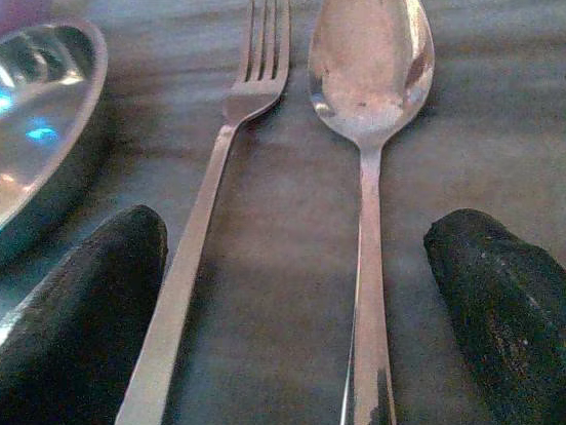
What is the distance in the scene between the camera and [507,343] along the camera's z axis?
0.229ft

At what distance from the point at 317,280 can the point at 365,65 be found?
2.72 inches

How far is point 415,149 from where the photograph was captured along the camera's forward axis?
122 millimetres

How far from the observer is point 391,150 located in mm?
124

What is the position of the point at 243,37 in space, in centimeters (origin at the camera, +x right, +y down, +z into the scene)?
(-1.7, -7.5, 17.6)

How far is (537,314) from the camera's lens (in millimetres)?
62

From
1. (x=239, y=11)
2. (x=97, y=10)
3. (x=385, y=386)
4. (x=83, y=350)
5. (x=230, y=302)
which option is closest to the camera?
(x=83, y=350)

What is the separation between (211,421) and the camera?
0.320ft

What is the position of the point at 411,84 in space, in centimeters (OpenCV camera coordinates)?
(3.9, -3.9, 12.6)

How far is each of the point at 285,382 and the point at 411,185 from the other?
0.062m

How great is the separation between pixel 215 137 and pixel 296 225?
0.052m

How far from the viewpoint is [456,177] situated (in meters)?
0.114

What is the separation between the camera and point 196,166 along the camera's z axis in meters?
0.146

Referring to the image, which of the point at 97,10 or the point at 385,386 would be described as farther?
the point at 97,10

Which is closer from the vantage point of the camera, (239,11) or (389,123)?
(389,123)

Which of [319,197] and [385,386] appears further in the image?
[319,197]

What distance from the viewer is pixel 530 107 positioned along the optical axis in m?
0.118

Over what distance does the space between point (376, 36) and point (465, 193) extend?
54 millimetres

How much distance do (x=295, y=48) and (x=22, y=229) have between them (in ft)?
0.386

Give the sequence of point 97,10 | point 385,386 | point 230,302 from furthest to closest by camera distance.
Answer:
1. point 97,10
2. point 230,302
3. point 385,386

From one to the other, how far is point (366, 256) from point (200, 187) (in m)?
0.063

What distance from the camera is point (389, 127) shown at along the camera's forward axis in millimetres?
124

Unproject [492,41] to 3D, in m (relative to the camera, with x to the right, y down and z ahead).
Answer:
(0.067, -0.055, 0.133)
